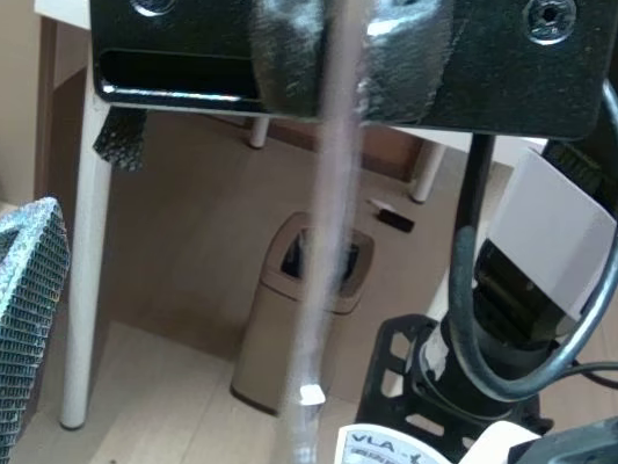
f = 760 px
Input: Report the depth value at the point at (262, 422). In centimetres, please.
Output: ~131.4 centimetres
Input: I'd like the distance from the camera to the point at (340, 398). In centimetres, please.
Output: ~136.8 centimetres
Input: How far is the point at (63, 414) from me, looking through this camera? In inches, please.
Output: ~46.2 inches
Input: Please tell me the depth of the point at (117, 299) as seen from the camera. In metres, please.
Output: ~1.442 metres
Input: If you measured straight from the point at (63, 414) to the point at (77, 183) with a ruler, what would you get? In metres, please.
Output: ~0.394 metres
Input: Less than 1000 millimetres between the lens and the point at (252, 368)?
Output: No
